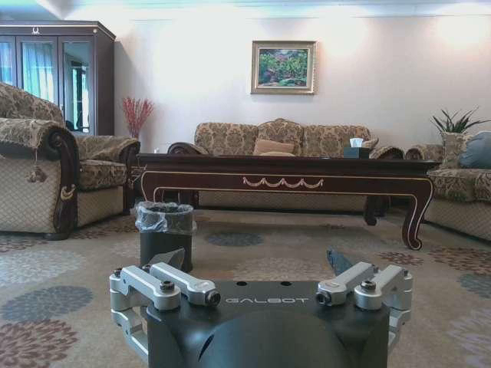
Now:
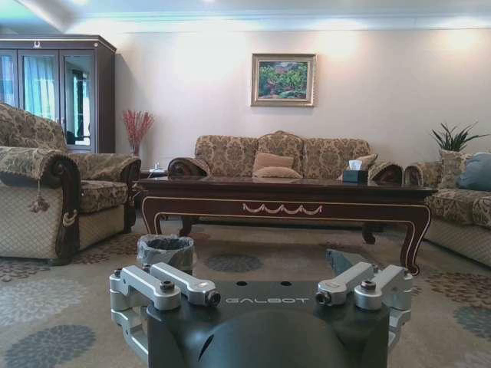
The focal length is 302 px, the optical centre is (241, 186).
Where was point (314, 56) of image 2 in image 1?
[314, 43]
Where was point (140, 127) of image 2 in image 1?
[140, 115]
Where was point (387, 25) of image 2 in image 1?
[387, 12]
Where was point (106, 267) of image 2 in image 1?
[104, 242]
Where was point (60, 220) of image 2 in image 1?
[58, 193]
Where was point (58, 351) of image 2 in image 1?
[55, 306]
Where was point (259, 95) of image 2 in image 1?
[259, 83]
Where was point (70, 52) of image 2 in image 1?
[69, 38]
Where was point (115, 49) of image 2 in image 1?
[114, 36]
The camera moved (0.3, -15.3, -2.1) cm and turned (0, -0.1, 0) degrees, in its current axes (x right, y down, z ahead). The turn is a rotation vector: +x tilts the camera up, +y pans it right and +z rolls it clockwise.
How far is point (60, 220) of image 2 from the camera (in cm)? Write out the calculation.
Match in image 1: (58, 193)
Lens distortion: small
With the camera's turn undone = (58, 193) rotated by (0, 0.1, 0) degrees = (59, 193)
Parallax in y = 193 - 220 = -27 px
Pixels from centre = 193 - 186 = 7 px
Depth = (focal length * move down - pixels from centre * move ahead) / parallax = (302 * (-15.3) - 7 * (-2.1)) / (-27) = (-4620.6 - (-14.7)) / (-27) = -4605.9 / (-27) = 170.6 cm
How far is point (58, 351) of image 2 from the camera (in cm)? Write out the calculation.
Match in image 1: (55, 306)
Lens distortion: small
With the camera's turn undone = (55, 306) rotated by (0, 0.1, 0) degrees = (56, 306)
Parallax in y = 306 - 351 = -45 px
Pixels from centre = 306 - 186 = 120 px
Depth = (focal length * move down - pixels from centre * move ahead) / parallax = (302 * (-15.3) - 120 * (-2.1)) / (-45) = (-4620.6 - (-252)) / (-45) = -4368.6 / (-45) = 97.1 cm
